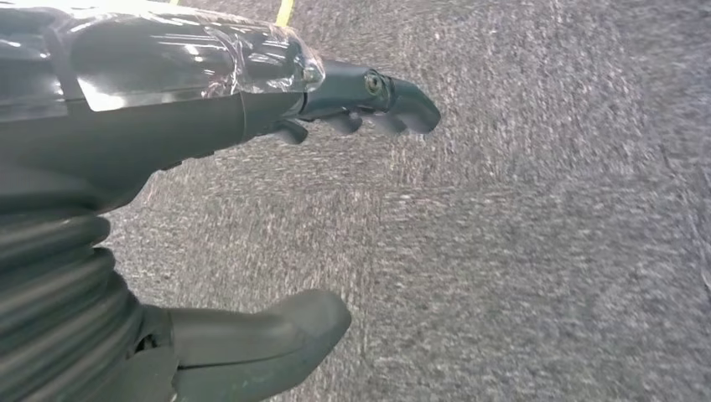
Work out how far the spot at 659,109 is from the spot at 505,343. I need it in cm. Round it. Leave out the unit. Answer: 38
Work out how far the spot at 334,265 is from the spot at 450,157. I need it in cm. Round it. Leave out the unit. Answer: 23
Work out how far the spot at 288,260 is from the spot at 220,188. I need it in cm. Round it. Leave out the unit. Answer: 20
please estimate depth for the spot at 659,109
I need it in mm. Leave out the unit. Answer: 477
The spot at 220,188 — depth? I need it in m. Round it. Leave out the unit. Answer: 0.62
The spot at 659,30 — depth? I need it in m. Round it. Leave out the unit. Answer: 0.53
